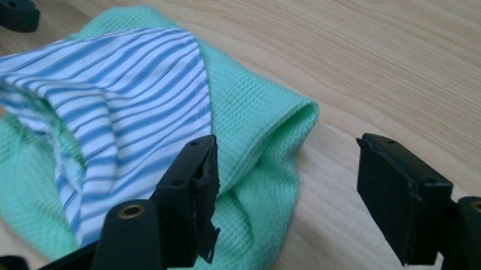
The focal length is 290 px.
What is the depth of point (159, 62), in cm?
15.1
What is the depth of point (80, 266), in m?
0.061
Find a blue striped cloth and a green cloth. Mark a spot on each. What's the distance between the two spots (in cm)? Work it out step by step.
Blue striped cloth: pixel (118, 83), depth ≈ 15.1 cm
Green cloth: pixel (264, 117), depth ≈ 13.3 cm
Gap across the image ≈ 8.0 cm
Depth gap = 15.1 - 13.3 = 1.8 cm
Distance = √(gap across the image² + depth gap²) = √(8.0² + 1.8²) = 8.2 cm
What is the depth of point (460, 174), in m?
0.147
